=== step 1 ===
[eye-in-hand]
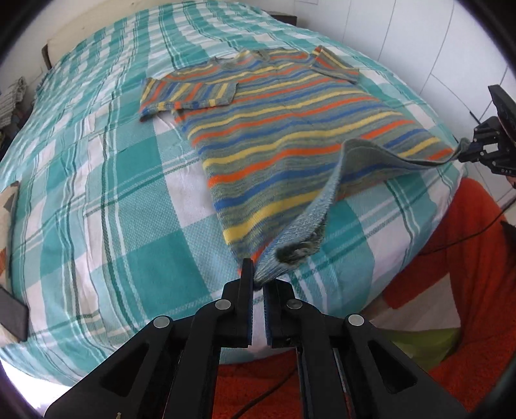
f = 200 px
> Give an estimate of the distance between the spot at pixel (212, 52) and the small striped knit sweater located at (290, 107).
312 millimetres
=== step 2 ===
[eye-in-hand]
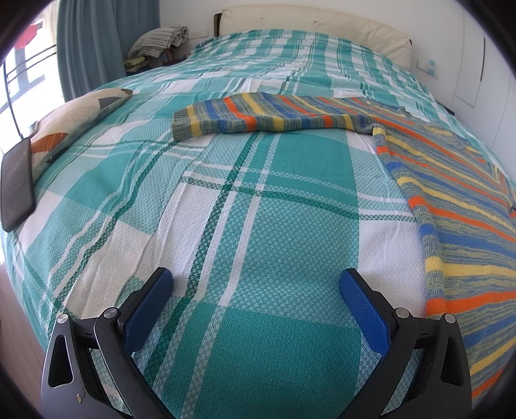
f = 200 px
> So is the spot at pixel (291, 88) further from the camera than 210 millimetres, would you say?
Yes
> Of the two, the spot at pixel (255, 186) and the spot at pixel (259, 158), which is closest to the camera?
The spot at pixel (255, 186)
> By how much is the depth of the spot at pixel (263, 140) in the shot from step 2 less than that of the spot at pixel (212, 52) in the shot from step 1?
184 millimetres
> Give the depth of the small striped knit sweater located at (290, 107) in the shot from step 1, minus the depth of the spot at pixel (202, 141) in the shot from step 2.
76 millimetres
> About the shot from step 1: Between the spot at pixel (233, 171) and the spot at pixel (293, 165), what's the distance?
65 millimetres
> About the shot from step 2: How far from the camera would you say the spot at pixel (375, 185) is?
141 millimetres
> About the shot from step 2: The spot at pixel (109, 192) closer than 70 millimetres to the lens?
No
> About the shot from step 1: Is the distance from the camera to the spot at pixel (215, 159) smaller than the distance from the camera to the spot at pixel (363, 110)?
Yes
